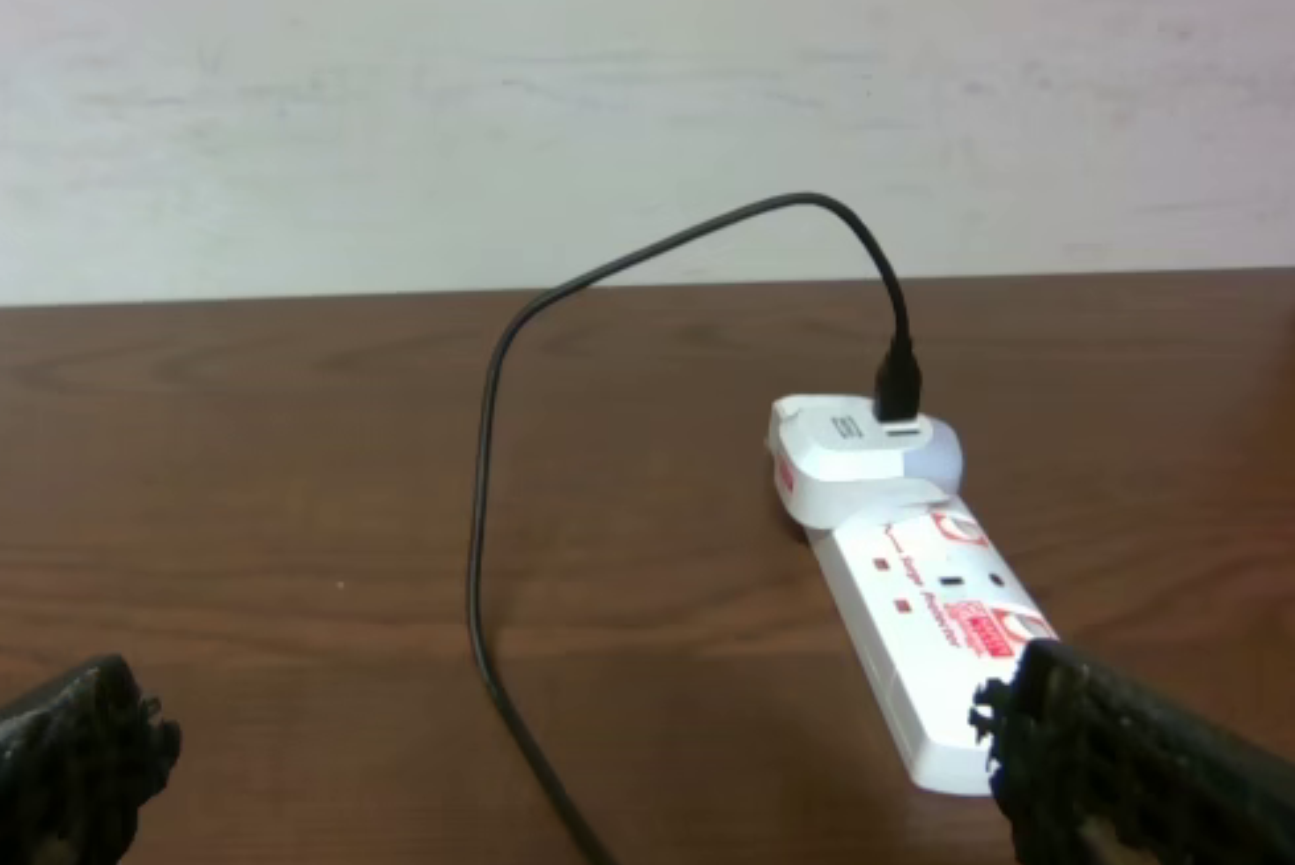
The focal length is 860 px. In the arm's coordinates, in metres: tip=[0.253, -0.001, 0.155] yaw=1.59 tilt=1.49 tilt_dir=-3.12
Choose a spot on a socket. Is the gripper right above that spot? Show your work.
Socket: pixel (923, 607)
Going straight down, the gripper lands: below the image
Error right in the image ≈ 0.121 m
Error up in the image ≈ 0.167 m
Image right, in the arm's axes = (cos(yaw), sin(yaw)) = (cos(1.59), sin(1.59)) = (-0.019, 1.000)
Image up, in the arm's axes = (-sin(yaw), cos(yaw)) = (-1.000, -0.019)
Move = error right × image right + error up × image up = 0.121 × (-0.019, 1.000) + 0.167 × (-1.000, -0.019) = (-0.169, 0.118) m
New position = tip + move = (0.253, -0.001) + (-0.169, 0.118) = (0.084, 0.117) m
Distance to move = √((-0.169)² + 0.118²) = 0.206 m
Lined up (within 0.02 m)? 0.206 ≥ 0.02, so no
